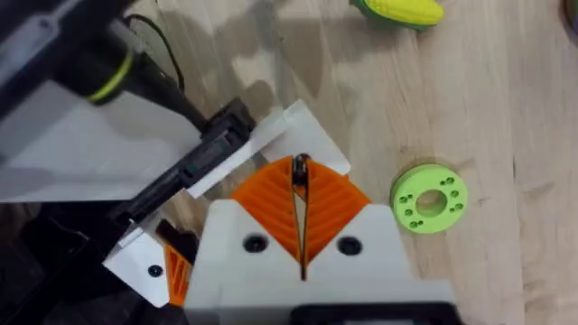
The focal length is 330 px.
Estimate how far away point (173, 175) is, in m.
0.188
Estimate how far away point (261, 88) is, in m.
0.365
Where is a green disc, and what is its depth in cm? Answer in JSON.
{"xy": [430, 190], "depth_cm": 40.6}
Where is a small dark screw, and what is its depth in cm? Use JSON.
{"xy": [155, 270], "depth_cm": 23.4}
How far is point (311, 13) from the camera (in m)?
0.339
